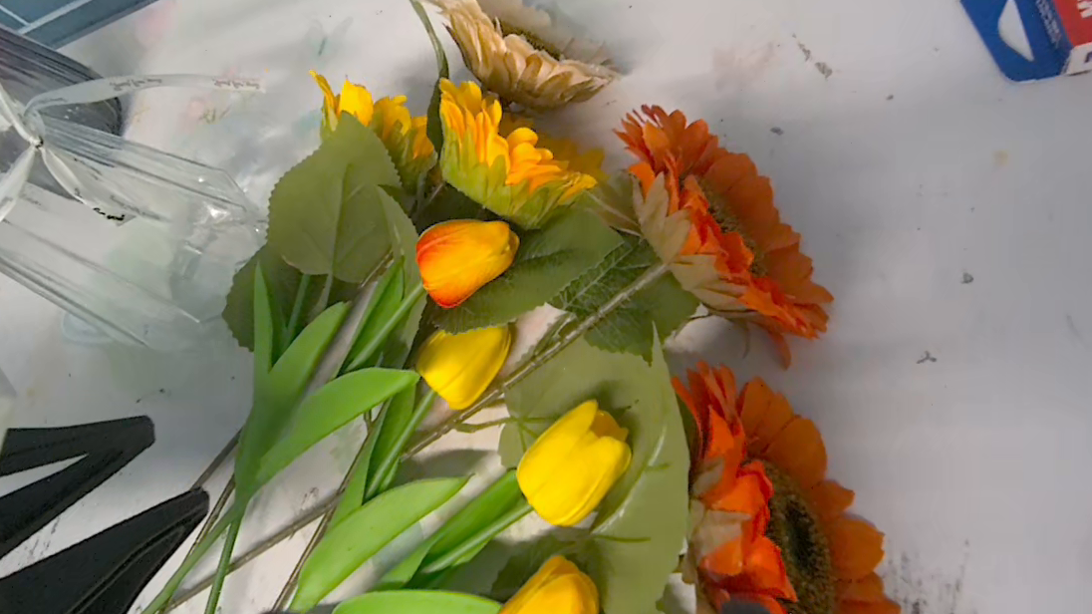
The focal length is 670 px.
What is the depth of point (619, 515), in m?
0.255
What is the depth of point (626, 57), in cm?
34.9
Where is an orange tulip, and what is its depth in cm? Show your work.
Position in the image: (464, 250)
Opposite edges: (422, 281), (505, 223)
Apparent size = √((505 - 422)² + (281 - 223)²) = 101 px
Real size ≈ 4.3 cm
Depth = focal length × real size / apparent size = 670 × 4.3 / 101 = 28.5 cm
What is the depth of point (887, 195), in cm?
26.8
